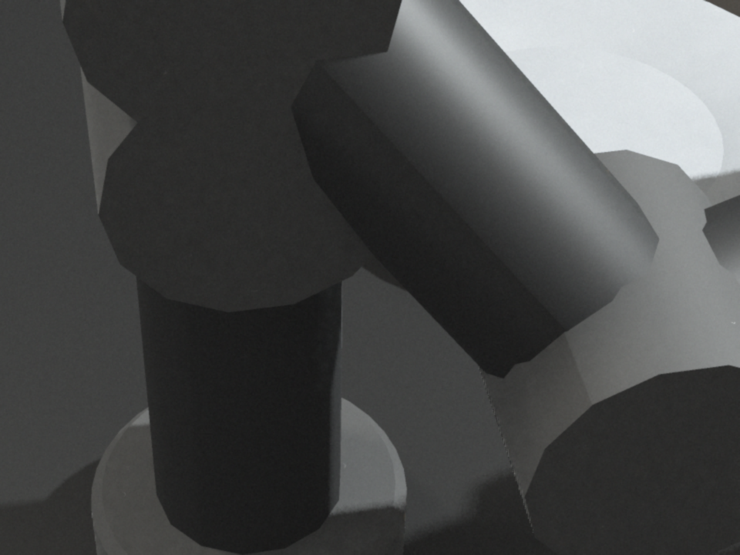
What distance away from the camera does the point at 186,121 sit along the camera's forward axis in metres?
0.45

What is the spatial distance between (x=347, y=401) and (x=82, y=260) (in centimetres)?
16.1

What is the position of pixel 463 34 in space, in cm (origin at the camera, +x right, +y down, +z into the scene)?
(2.4, -6.3, 46.5)

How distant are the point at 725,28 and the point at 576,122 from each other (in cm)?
10.1

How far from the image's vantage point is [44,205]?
77.7 cm

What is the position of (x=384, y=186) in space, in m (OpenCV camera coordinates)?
(0.004, -0.023, 0.463)

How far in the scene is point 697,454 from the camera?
48.0 cm

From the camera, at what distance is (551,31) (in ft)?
2.86

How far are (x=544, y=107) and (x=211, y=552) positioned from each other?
0.20 metres

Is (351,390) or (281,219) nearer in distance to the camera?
(281,219)

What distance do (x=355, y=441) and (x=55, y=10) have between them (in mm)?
353

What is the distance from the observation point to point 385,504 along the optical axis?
0.61m

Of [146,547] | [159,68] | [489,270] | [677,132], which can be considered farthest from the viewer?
[677,132]

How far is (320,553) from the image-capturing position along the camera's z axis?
595mm

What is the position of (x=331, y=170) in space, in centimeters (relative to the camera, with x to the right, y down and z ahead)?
(-1.0, -2.8, 46.6)

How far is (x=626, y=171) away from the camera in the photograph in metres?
0.52

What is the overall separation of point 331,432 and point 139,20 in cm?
19.3

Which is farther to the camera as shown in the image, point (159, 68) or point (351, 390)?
point (351, 390)

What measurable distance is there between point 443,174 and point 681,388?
8.2 centimetres

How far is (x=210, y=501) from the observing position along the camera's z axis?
22.78 inches

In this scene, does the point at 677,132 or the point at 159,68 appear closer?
the point at 159,68

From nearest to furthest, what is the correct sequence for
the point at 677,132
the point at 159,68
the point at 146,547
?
1. the point at 159,68
2. the point at 146,547
3. the point at 677,132

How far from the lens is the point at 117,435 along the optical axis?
2.084ft
